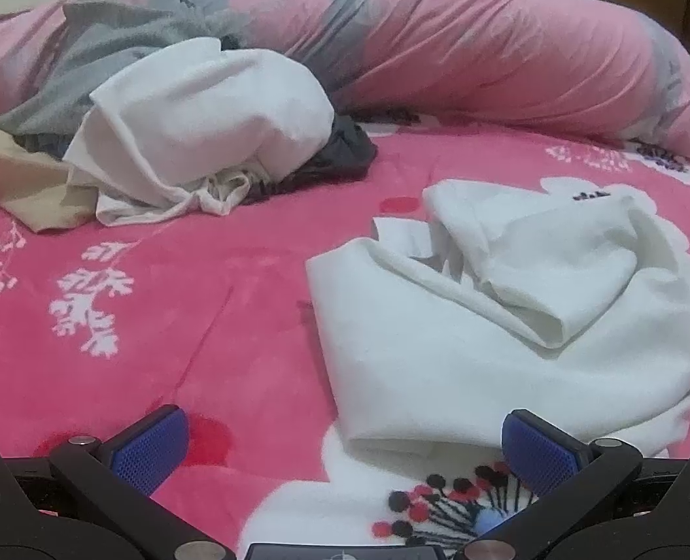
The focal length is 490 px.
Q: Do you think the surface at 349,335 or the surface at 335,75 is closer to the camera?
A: Between the surface at 349,335 and the surface at 335,75, the one closer to the camera is the surface at 349,335.
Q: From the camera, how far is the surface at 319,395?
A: In camera coordinates, the surface at 319,395 has a depth of 29.0 cm.
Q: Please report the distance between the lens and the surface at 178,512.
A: The surface at 178,512 appears at a camera distance of 20.8 cm.
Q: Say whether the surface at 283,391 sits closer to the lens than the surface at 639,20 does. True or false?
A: true
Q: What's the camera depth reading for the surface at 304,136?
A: Looking through the camera, the surface at 304,136 is about 54.4 cm away.
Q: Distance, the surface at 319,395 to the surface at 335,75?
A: The vector from the surface at 319,395 to the surface at 335,75 has a length of 56.8 cm.
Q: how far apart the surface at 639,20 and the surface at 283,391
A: In the real scene, the surface at 639,20 and the surface at 283,391 are separated by 92.6 cm, point to point.
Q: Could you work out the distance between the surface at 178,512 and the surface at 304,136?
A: The surface at 178,512 and the surface at 304,136 sit about 43.6 cm from each other.
